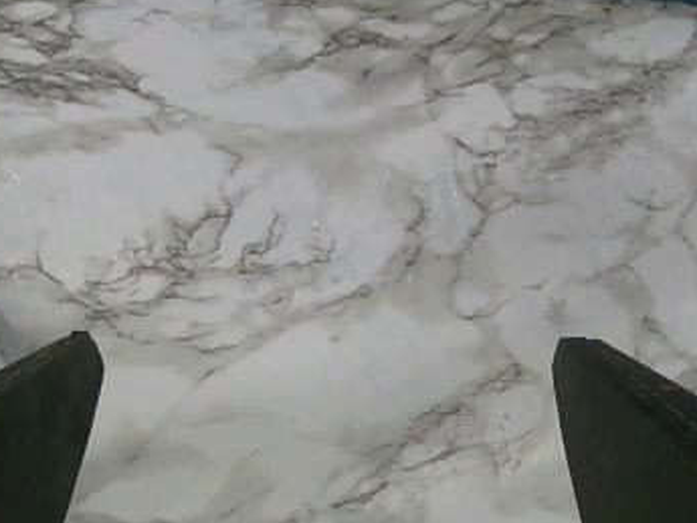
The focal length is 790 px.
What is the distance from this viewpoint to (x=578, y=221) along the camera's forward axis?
0.45m

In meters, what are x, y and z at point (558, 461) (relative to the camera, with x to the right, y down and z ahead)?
(0.116, 0.110, 0.433)

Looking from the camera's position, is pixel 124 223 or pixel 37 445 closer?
pixel 37 445

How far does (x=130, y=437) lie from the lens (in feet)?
1.25

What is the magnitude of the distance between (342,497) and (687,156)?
0.936 ft

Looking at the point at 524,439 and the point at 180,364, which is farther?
the point at 524,439

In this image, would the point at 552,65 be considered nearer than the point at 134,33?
No

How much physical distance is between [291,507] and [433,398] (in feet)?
0.30

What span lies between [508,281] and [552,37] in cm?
14.6

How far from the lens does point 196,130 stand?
403 mm

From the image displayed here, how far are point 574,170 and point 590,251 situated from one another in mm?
47

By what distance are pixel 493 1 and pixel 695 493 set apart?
15.71 inches

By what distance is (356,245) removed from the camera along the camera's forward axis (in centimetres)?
41.7

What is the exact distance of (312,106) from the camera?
41.9 cm

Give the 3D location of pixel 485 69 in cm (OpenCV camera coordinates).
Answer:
(7.8, -10.8, 44.4)

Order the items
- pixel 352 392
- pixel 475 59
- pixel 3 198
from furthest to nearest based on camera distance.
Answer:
pixel 475 59 → pixel 352 392 → pixel 3 198

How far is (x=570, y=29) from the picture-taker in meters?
0.46

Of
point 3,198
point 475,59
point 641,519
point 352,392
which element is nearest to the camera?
point 641,519

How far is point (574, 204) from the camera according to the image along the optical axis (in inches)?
17.71

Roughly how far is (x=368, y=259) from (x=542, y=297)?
0.10 m

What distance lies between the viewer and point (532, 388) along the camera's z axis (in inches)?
17.07

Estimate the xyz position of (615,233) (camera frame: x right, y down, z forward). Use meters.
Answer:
(0.154, -0.016, 0.454)

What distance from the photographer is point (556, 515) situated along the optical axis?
1.411 ft
